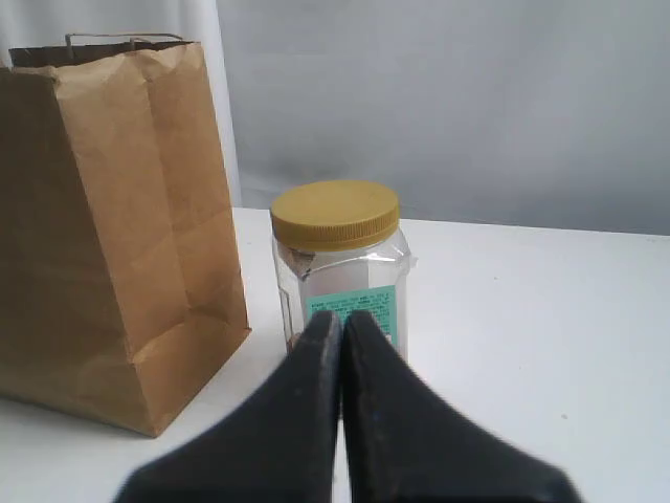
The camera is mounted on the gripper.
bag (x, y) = <110, 220>
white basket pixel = No white basket in view
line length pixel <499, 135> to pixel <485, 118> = 33 millimetres
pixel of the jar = <337, 257>
